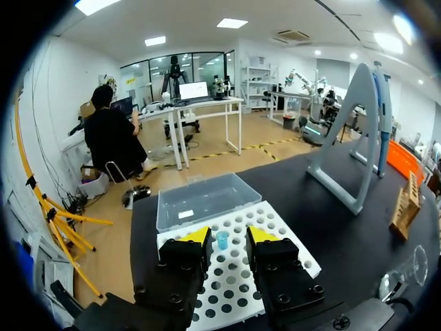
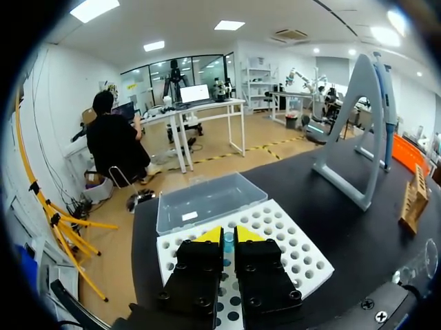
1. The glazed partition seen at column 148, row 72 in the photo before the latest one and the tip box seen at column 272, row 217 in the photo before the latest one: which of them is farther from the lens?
The glazed partition.
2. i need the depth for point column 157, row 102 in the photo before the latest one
142.7 cm.
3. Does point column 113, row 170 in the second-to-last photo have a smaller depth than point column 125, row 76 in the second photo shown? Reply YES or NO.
YES.
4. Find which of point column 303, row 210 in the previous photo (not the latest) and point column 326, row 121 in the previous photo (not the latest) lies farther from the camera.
Point column 326, row 121 in the previous photo (not the latest).
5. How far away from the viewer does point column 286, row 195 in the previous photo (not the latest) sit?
26.3 cm.
